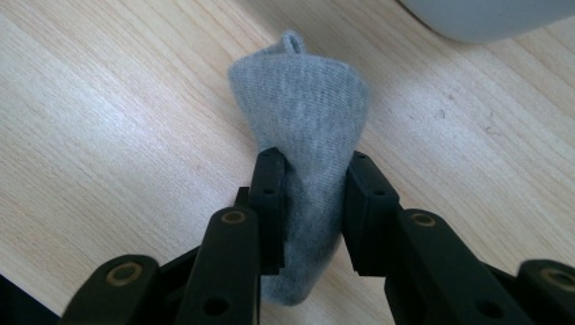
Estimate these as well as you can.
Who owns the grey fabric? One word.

Unknown

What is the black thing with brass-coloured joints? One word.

Gripper

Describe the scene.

A black two-jawed gripper is pinching a bunched piece of grey knitted fabric over a pale wood-grain surface. Part of a smooth, curved light grey object shows at the top right.

What distance separates the soft grey knit cloth seen at (303, 107) from the camera? [centimeters] Digits only.

7.9

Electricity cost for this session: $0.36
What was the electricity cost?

It was $0.36.

